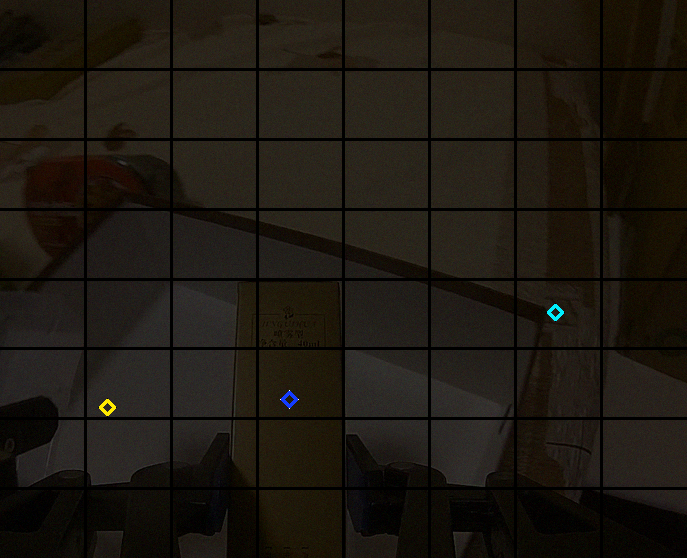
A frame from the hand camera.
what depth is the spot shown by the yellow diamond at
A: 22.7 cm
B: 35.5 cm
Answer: B
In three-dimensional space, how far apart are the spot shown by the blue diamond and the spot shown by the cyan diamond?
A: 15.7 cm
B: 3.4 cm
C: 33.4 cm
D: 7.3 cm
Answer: C
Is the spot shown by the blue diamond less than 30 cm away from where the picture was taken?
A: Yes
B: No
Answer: A
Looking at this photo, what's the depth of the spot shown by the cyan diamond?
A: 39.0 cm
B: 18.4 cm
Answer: A
